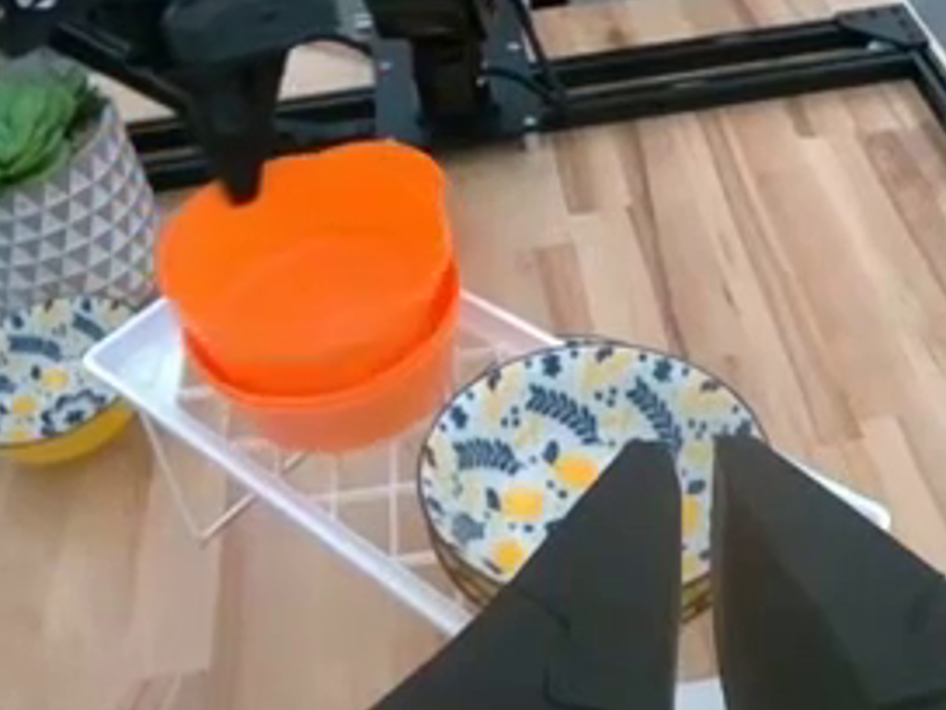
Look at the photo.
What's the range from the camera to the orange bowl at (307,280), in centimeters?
49.9 cm
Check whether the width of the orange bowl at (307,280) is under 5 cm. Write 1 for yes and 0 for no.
0
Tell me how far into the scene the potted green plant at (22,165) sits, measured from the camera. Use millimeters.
673 mm
